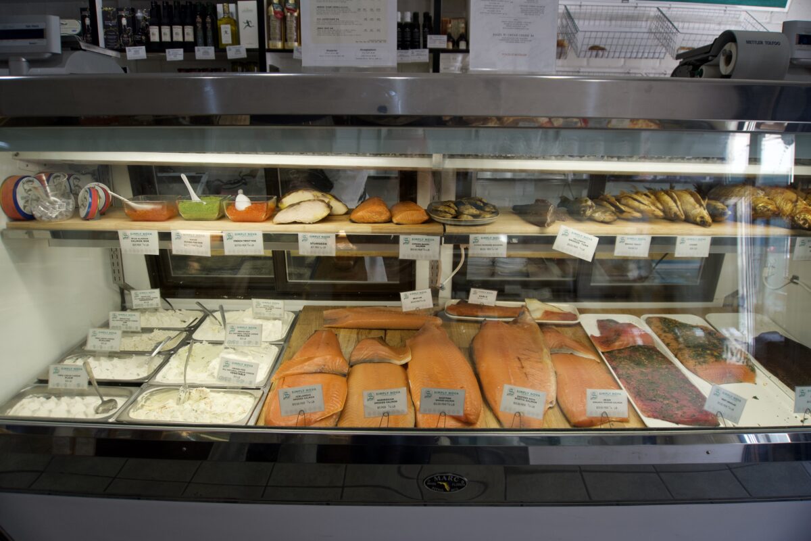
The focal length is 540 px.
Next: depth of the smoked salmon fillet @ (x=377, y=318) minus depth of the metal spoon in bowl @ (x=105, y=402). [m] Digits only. 0.38
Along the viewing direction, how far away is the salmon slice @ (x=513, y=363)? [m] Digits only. 1.50
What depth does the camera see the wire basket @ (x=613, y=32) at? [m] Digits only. 3.12
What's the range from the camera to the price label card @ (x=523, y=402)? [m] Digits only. 1.33
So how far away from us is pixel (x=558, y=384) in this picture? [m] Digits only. 1.47
